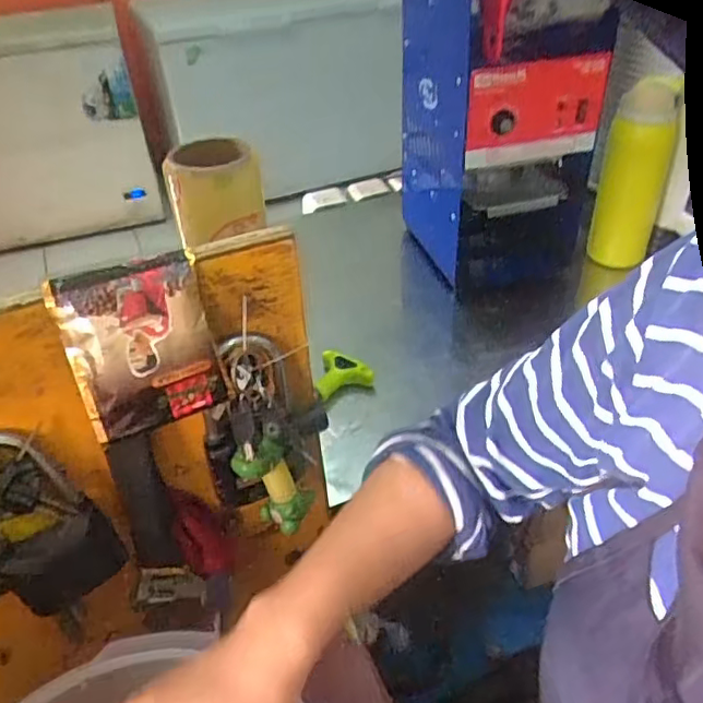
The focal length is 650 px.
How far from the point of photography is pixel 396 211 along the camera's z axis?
1.22 metres

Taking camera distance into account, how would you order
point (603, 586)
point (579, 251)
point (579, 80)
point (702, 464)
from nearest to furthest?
point (702, 464), point (603, 586), point (579, 80), point (579, 251)

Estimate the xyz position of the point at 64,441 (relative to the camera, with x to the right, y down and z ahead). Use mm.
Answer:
(-188, 59, 426)

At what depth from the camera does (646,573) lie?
0.27 meters

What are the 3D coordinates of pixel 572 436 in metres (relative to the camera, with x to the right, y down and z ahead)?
(0.121, 0.046, 0.355)

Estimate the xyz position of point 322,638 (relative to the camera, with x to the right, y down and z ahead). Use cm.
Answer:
(-1.4, 13.9, 31.5)

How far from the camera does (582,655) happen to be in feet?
0.93

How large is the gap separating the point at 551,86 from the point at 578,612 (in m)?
0.69

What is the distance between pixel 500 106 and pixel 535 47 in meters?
0.08

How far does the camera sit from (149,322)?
0.39m

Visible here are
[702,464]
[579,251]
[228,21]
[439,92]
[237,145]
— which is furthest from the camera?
[228,21]

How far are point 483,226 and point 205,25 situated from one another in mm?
2169

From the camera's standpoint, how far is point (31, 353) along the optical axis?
1.264 feet

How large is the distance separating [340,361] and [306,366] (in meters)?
0.37

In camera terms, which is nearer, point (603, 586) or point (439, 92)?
point (603, 586)

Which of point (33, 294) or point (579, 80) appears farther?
point (579, 80)

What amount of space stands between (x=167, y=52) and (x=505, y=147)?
2.03 metres

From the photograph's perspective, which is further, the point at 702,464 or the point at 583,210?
the point at 583,210

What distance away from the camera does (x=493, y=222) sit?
3.028 ft

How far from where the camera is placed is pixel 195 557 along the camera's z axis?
19.82 inches

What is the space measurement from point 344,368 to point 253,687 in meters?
0.56

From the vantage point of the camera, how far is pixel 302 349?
0.47 metres

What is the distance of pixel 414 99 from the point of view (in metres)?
0.96
